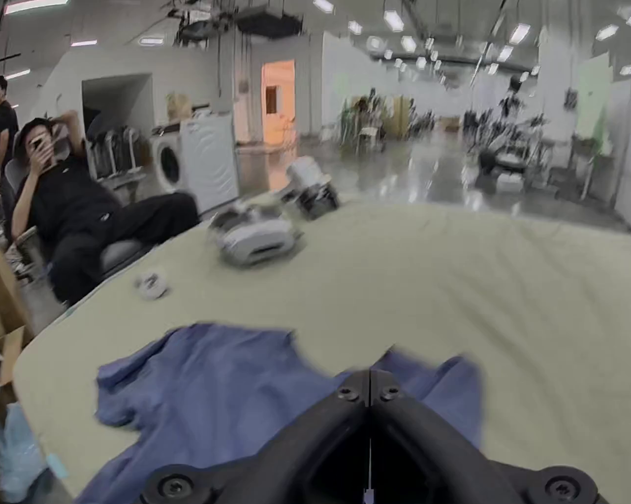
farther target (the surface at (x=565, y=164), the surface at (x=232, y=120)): surface at (x=565, y=164)
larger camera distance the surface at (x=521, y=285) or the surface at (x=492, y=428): surface at (x=521, y=285)
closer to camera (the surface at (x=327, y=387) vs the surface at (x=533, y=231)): surface at (x=327, y=387)
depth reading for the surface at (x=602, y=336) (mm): 290
